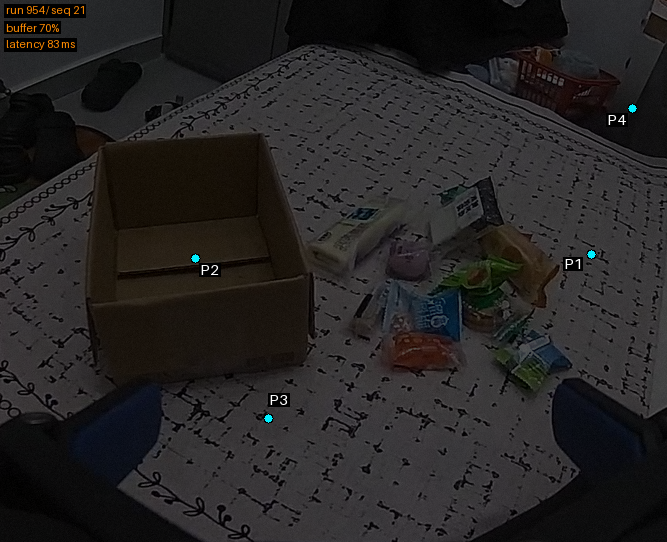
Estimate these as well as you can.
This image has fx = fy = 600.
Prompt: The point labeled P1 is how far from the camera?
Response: 610 mm

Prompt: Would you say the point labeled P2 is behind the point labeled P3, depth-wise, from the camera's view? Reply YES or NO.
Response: YES

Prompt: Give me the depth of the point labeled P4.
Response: 898 mm

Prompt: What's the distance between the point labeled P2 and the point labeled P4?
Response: 777 mm

